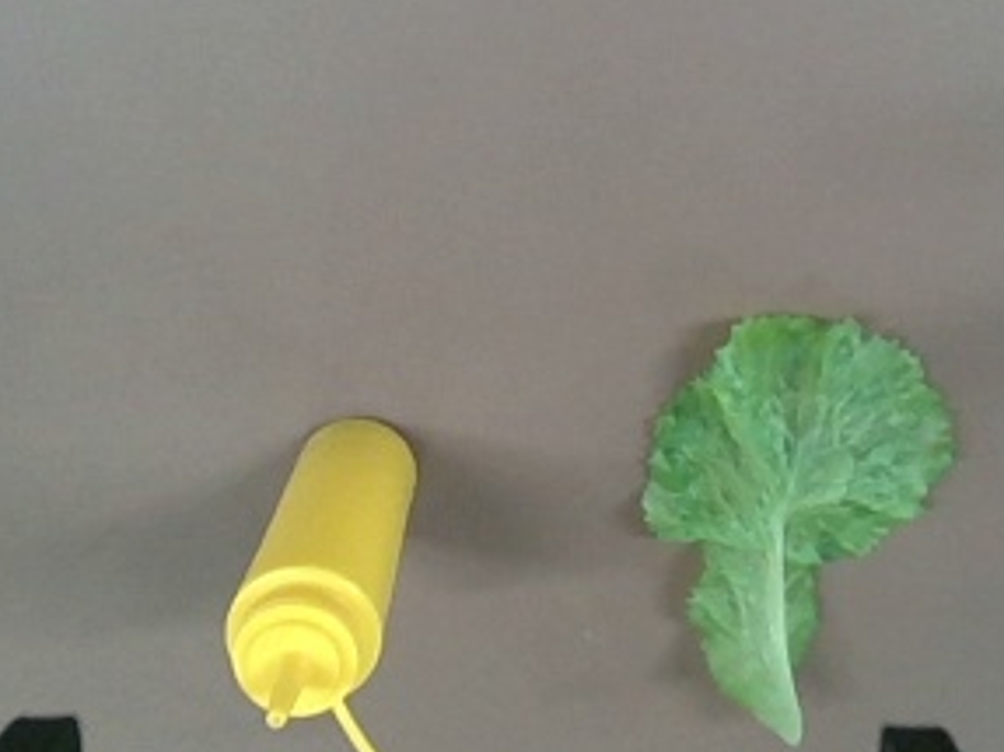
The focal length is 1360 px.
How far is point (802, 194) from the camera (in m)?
0.522
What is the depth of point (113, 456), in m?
0.540
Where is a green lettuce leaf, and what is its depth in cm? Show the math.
Location: (809, 442)
Opposite edges: (699, 632), (866, 329)
Apparent size = √((866 − 699)² + (632 − 329)²) = 346 px
Real size ≈ 14.1 cm
Depth = focal length × real size ÷ apparent size = 1360 × 14.1 ÷ 346 = 55.4 cm
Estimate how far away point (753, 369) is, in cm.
52.2
